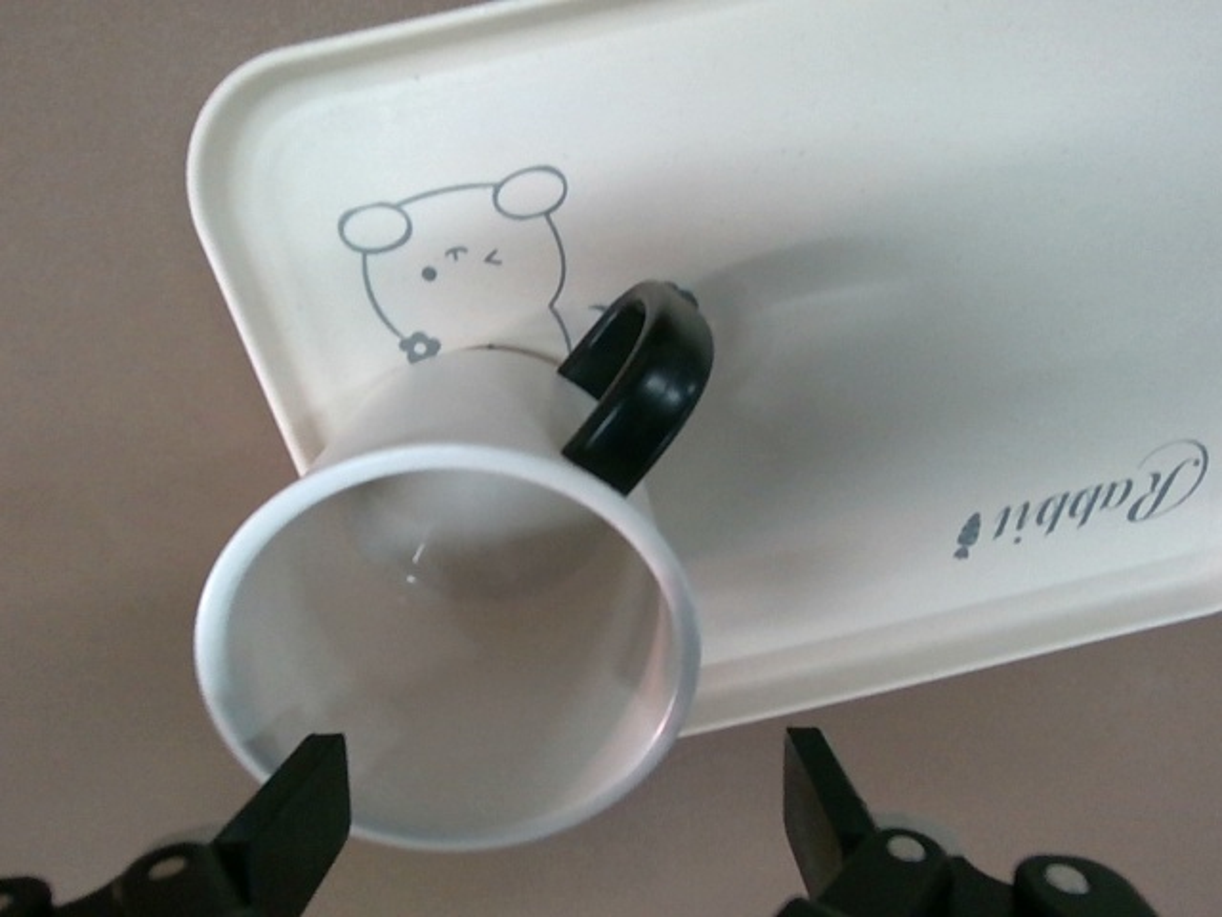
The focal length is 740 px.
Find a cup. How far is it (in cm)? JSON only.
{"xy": [449, 640], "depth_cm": 20.8}
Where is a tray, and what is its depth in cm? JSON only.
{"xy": [917, 287], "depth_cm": 21.1}
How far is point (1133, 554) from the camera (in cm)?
25.4
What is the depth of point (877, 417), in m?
0.225
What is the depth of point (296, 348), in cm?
20.2
